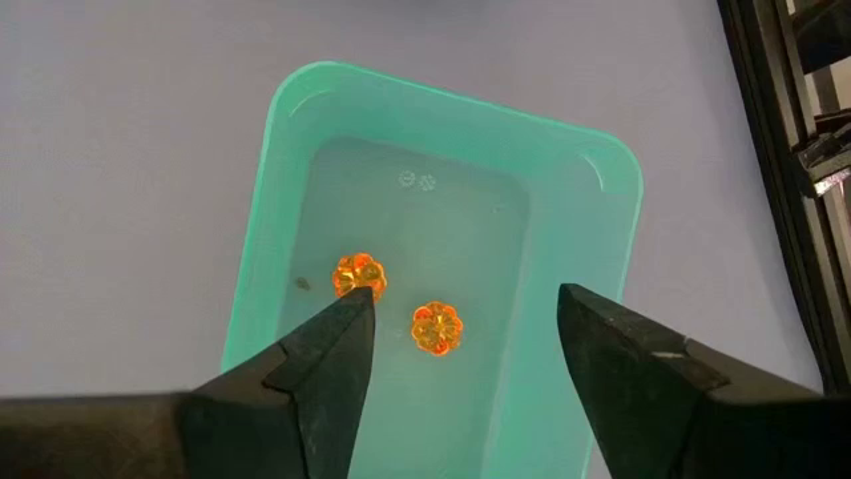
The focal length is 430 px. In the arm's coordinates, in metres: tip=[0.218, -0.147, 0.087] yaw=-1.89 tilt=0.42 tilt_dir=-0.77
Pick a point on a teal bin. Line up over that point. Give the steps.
Teal bin: pixel (483, 193)
Going straight down, the gripper lands at: (408, 283)
Offset right in the image ~ 0.036 m
Offset up in the image ~ 0.042 m
Image right, in the arm's axes = (cos(yaw), sin(yaw)) = (cos(-1.89), sin(-1.89)) = (-0.314, -0.949)
Image up, in the arm's axes = (-sin(yaw), cos(yaw)) = (0.949, -0.314)
Move = offset right * image right + offset up * image up = 0.036 * (-0.314, -0.949) + 0.042 * (0.949, -0.314) = (0.029, -0.047) m
Goal = tip + move = (0.218, -0.147) + (0.029, -0.047) = (0.247, -0.194) m
Distance to move = sqrt(0.029**2 + (-0.047)**2) = 0.055 m
Lined up before the move (within 0.02 m)? 0.055 >= 0.02, so no
